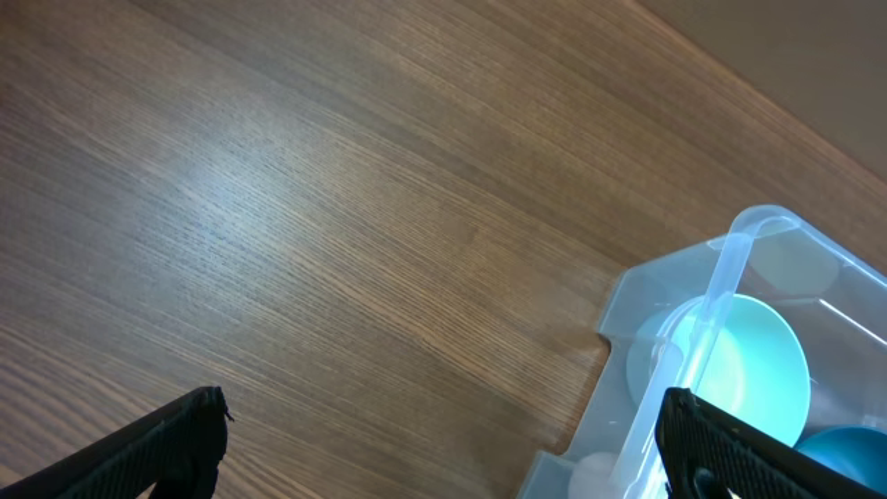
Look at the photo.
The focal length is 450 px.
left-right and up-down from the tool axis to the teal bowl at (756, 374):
24.3 cm to the right; 16.8 cm down
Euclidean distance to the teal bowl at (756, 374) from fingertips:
35.7 cm
